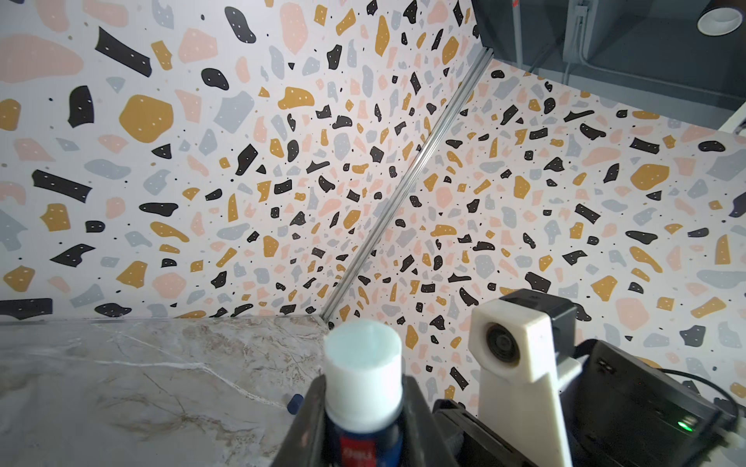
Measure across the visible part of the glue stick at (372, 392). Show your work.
Physical span ≈ 2.1 cm
Opposite edges: (325, 393), (402, 392)
Span in pixels = √((402 − 325)² + (393 − 392)²) = 77 px
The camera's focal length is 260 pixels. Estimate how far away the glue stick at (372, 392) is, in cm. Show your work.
Depth = focal length × physical span / span in pixels = 260 × 2.1 / 77 = 7.1 cm
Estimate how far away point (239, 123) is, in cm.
45.7
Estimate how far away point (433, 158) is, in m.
0.833
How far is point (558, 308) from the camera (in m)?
0.135
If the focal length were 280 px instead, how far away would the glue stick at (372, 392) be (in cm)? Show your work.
Depth = focal length × physical span / span in pixels = 280 × 2.1 / 77 = 7.6 cm
